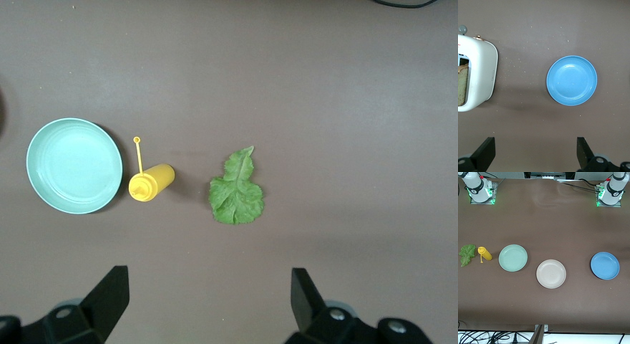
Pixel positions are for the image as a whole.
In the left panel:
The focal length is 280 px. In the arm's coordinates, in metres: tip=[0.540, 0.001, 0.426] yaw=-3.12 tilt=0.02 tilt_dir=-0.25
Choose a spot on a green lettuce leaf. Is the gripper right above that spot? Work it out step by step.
Green lettuce leaf: at (236, 189)
Spot straight below the gripper: (228, 179)
Offset right in the picture ≈ 0.018 m
Offset up in the picture ≈ -0.020 m
Picture right, in the arm's axes = (cos(yaw), sin(yaw)) = (cos(-3.12), sin(-3.12)) = (-1.000, -0.022)
Picture up, in the arm's axes = (-sin(yaw), cos(yaw)) = (0.022, -1.000)
Move = offset right × picture right + offset up × picture up = 0.018 × (-1.000, -0.022) + (-0.020) × (0.022, -1.000) = (-0.018, 0.020) m
New position = tip + move = (0.540, 0.001) + (-0.018, 0.020) = (0.522, 0.021) m
Length of the move = √((-0.018)² + 0.020²) = 0.027 m
Lined up (within 0.02 m)? 0.027 ≥ 0.02, so no
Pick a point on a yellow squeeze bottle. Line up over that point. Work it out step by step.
Yellow squeeze bottle: at (151, 181)
Spot straight below the gripper: (228, 179)
Offset right in the picture ≈ -0.120 m
Offset up in the picture ≈ 0.017 m
Picture right, in the arm's axes = (cos(yaw), sin(yaw)) = (cos(-3.12), sin(-3.12)) = (-1.000, -0.022)
Picture up, in the arm's axes = (-sin(yaw), cos(yaw)) = (0.022, -1.000)
Move = offset right × picture right + offset up × picture up = -0.120 × (-1.000, -0.022) + 0.017 × (0.022, -1.000) = (0.120, -0.014) m
New position = tip + move = (0.540, 0.001) + (0.120, -0.014) = (0.660, -0.013) m
Length of the move = √(0.120² + (-0.014)²) = 0.121 m
Lined up before the move (within 0.02 m)? 0.121 ≥ 0.02, so no
